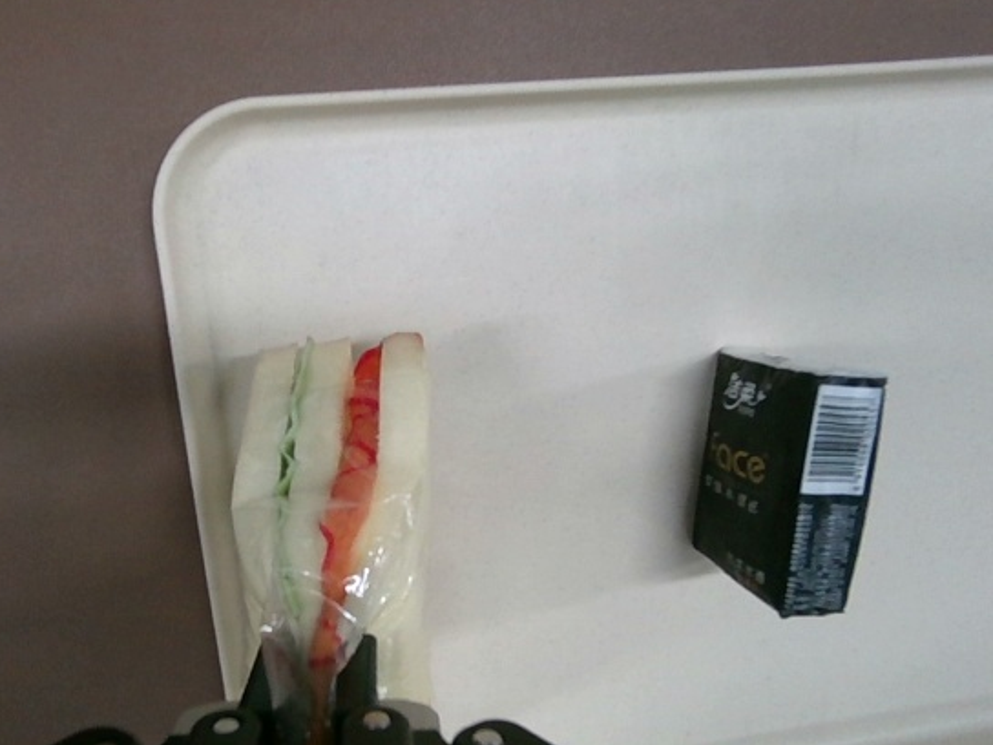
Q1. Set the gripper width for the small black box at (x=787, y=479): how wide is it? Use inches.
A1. 2.2

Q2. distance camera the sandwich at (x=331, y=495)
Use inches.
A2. 6.0

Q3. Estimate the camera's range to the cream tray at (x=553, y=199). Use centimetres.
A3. 23.6

